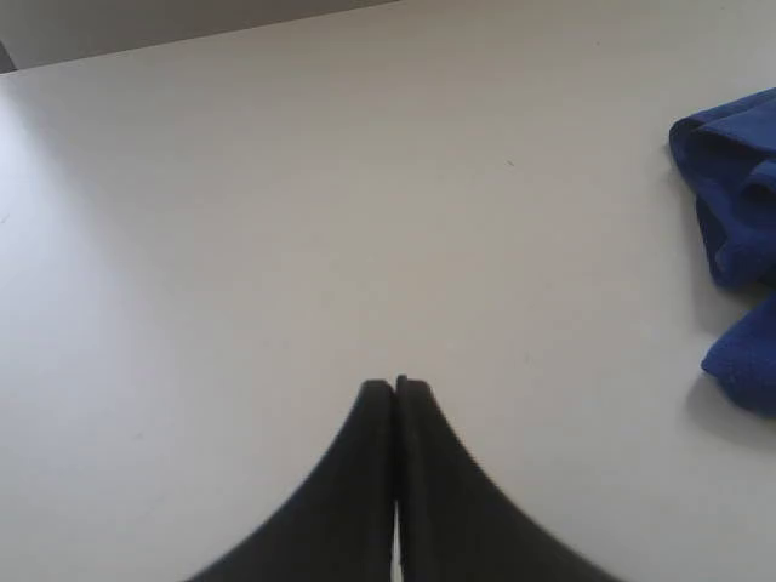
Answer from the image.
Question: Distance of the towel @ (740, 241) from the gripper fingertips?
A. 232 millimetres B. 152 millimetres C. 354 millimetres
Answer: A

